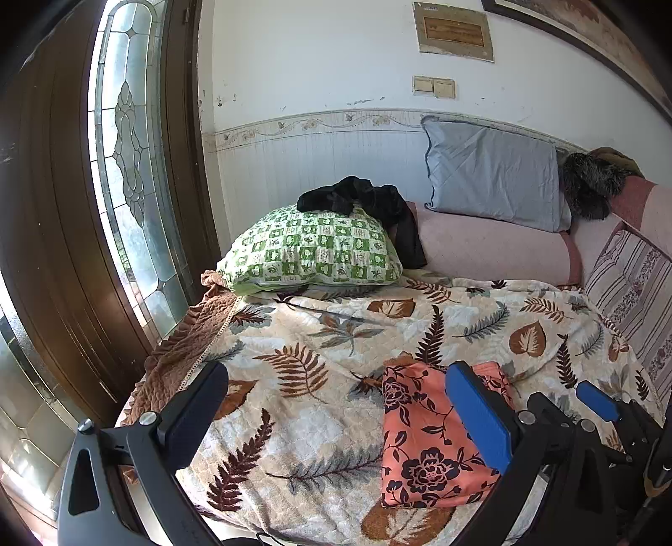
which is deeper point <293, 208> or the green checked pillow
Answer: point <293, 208>
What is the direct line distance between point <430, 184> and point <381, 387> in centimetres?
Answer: 82.8 centimeters
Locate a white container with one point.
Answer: not in this picture
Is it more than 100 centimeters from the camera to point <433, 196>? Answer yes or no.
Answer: no
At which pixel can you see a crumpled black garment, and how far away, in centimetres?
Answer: <360, 197>, 80.6 centimeters
